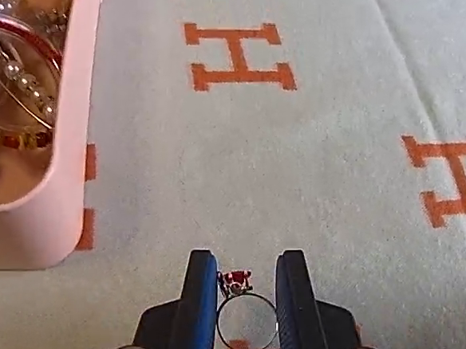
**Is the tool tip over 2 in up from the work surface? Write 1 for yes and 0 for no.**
0.

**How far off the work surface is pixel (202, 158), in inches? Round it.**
Roughly 0 in.

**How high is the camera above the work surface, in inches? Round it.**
Roughly 6 in.

